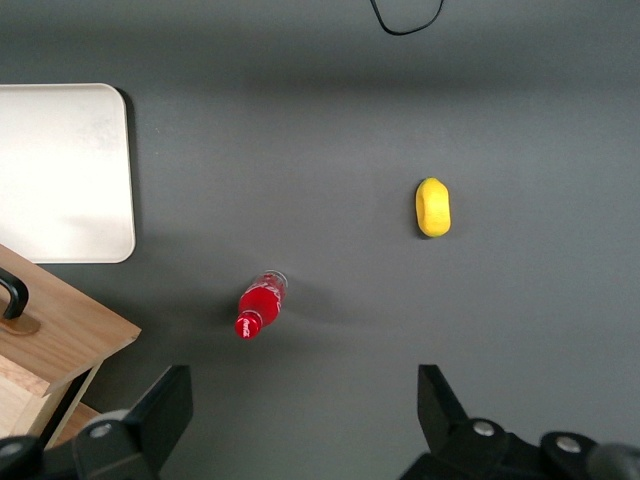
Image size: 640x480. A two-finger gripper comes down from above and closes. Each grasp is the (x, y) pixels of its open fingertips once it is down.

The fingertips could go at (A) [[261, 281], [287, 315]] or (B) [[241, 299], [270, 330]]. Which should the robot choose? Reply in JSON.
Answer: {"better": "B", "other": "misses"}

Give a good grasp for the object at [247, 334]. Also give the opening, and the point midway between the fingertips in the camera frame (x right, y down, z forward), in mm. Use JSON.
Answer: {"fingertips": [[234, 307], [271, 328]], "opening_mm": 50, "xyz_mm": [-84, 91, 450]}

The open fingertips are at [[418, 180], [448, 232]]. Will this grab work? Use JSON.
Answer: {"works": true}

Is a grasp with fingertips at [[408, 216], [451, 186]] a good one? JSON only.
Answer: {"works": true}

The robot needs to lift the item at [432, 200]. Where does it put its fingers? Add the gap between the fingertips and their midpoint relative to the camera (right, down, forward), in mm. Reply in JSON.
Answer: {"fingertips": [[408, 206], [452, 206]], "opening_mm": 66, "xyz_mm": [156, -50, 570]}

